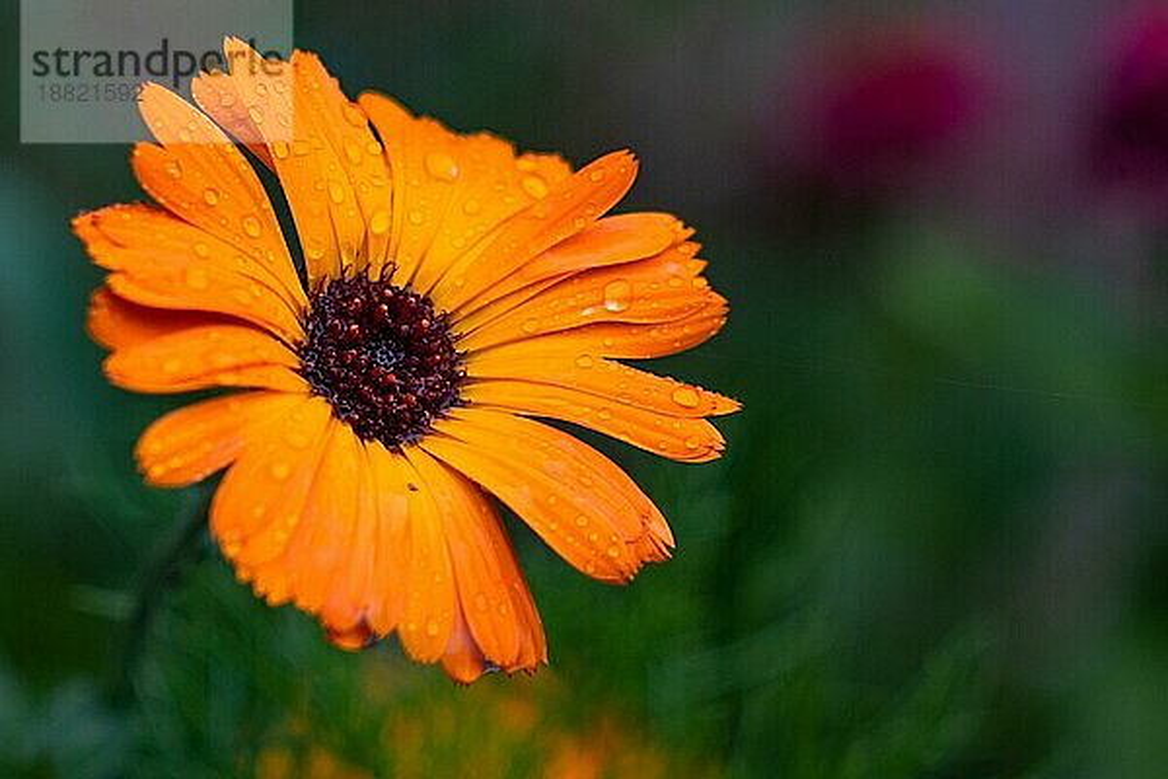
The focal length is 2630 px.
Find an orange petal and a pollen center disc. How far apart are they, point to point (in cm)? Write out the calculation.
Orange petal: pixel (598, 378), depth ≈ 24.7 cm
Pollen center disc: pixel (380, 359), depth ≈ 26.3 cm
Gap across the image ≈ 2.2 cm
Depth gap = 26.3 - 24.7 = 1.6 cm
Distance = sqrt(gap across the image^2 + depth gap^2) = sqrt(2.2^2 + 1.6^2) = 2.7 cm
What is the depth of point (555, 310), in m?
0.254
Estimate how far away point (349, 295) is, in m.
0.261
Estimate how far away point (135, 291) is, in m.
0.224
